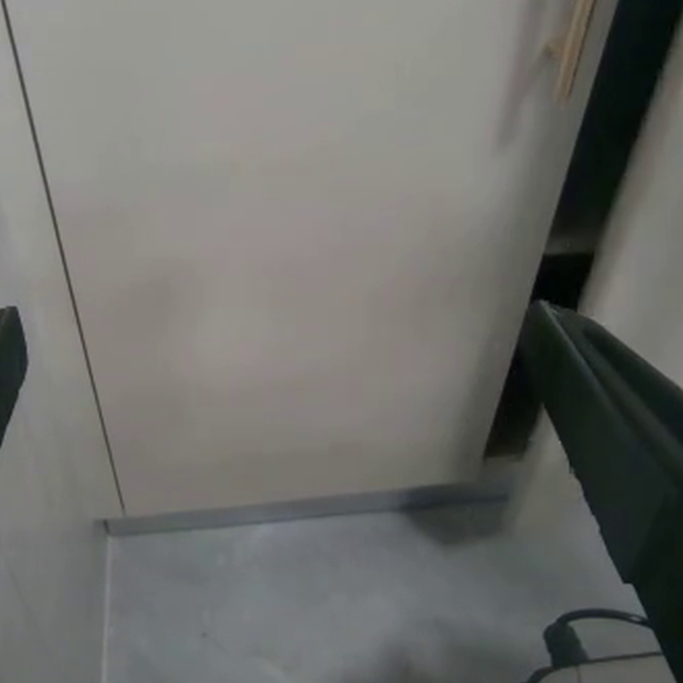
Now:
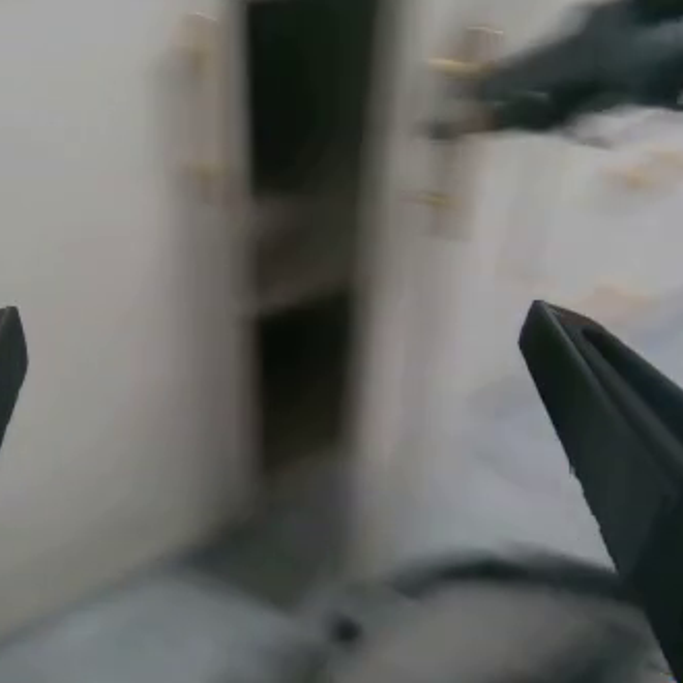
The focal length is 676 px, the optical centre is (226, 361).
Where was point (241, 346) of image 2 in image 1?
[514, 281]
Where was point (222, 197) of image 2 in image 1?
[555, 87]
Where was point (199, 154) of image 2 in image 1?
[546, 23]
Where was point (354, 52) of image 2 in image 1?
out of view
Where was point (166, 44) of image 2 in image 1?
out of view
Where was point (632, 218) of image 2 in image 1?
out of view
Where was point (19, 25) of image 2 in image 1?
out of view
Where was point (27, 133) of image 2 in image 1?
out of view
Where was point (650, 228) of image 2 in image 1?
out of view
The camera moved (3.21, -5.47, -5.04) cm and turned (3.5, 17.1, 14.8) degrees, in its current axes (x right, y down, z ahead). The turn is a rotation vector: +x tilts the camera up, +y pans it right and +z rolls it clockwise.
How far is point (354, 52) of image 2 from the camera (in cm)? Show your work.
In image 1: out of view, so can't triangulate
Depth by eye ≈ 53.5 cm
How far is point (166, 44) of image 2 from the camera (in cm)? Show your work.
In image 1: out of view, so can't triangulate
Depth by eye ≈ 45.1 cm
